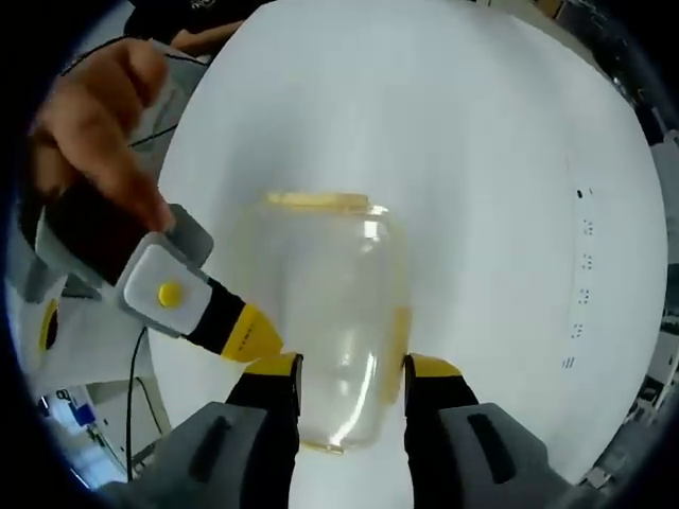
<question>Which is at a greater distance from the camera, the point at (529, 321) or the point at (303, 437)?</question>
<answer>point at (303, 437)</answer>
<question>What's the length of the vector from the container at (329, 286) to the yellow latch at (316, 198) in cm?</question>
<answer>8.1</answer>
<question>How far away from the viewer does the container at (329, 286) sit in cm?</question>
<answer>19.8</answer>
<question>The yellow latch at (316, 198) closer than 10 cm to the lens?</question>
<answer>no</answer>
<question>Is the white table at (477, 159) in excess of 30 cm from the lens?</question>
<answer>no</answer>
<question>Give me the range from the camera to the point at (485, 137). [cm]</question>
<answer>17.9</answer>
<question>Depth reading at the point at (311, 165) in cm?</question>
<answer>20.4</answer>
